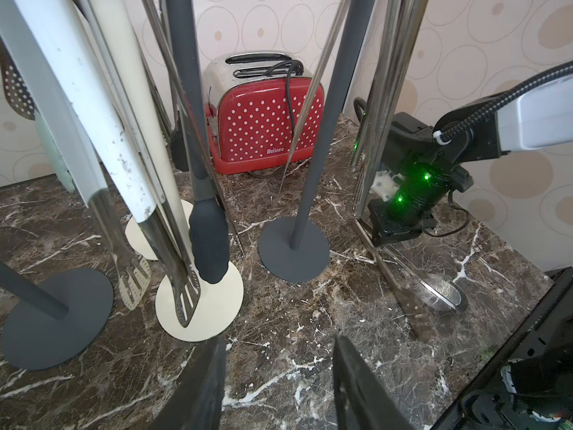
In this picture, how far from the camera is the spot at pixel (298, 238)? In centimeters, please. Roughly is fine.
That's 44 centimeters.
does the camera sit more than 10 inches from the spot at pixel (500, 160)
Yes
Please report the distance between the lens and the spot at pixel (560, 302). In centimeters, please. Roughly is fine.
Depth: 47 centimeters.
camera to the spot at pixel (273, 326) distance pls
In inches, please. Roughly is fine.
About 15 inches from the camera.
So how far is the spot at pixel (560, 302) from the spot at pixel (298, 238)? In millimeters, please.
Best guess: 506 millimeters.
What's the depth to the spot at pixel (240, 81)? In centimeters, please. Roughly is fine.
Depth: 46 centimeters.
